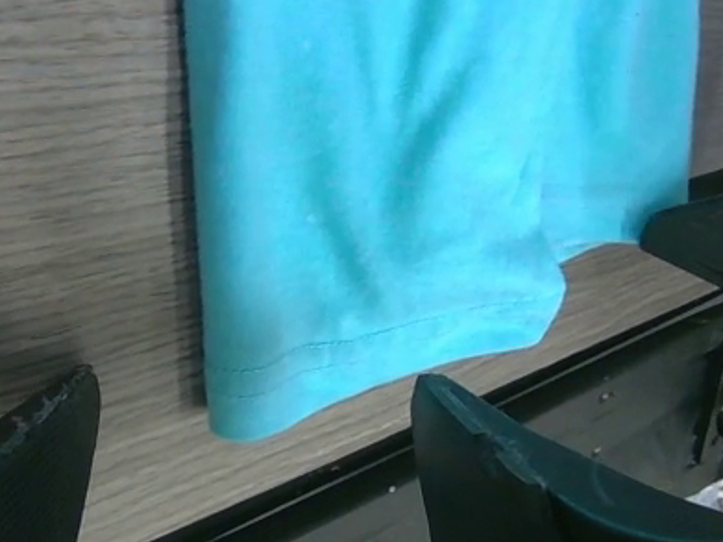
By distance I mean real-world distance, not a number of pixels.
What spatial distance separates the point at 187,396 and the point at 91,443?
0.097 ft

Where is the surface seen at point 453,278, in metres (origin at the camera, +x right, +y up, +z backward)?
(0.023, -0.002, -0.190)

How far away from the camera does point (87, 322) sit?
0.459 ft

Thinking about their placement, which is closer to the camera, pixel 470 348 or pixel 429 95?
pixel 429 95

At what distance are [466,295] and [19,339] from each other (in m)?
0.112

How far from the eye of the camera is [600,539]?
0.234 ft

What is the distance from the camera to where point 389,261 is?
176 millimetres

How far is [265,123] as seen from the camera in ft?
0.476

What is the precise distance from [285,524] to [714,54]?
0.231 m

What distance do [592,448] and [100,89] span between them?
255 millimetres

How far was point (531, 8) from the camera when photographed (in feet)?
0.613

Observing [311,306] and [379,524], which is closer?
[311,306]

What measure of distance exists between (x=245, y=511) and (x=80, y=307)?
7.9cm

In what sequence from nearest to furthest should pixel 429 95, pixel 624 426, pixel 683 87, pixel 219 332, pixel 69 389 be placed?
pixel 69 389
pixel 219 332
pixel 429 95
pixel 683 87
pixel 624 426

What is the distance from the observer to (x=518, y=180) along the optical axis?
0.661 ft

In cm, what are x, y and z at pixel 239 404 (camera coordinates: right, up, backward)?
(-2.7, -2.9, -15.7)

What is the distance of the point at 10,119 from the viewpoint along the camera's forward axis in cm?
12.0

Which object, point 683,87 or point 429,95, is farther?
point 683,87

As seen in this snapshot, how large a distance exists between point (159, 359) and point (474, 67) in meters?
0.101

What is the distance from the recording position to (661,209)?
247 mm

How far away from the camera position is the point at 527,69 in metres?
0.191

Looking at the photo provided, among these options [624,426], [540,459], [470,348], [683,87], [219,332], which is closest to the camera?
[540,459]

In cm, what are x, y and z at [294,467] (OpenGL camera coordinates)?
(-1.8, -5.3, -19.2)
